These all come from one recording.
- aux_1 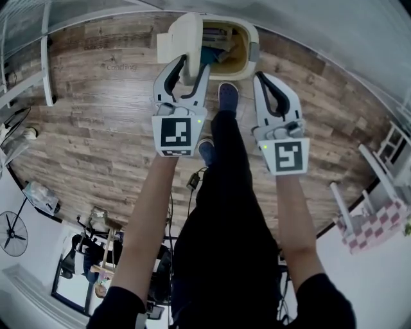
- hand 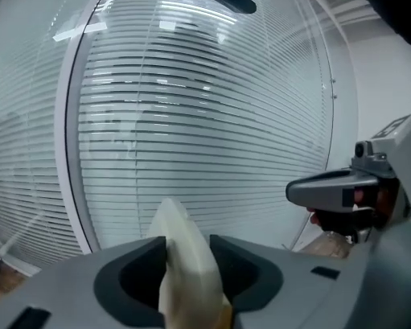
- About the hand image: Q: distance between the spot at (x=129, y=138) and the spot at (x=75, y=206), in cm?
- roughly 20.7 centimeters
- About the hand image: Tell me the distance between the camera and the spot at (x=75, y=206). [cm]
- 17.3 centimeters, roughly.
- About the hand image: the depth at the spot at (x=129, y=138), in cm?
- 22.6 centimeters, roughly.
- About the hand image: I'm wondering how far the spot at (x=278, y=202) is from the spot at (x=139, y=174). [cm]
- roughly 51.5 centimeters
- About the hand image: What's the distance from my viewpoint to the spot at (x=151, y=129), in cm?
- The camera is 23.9 centimeters from the spot at (x=151, y=129).
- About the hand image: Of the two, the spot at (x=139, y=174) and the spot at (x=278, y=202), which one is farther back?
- Farther: the spot at (x=278, y=202)
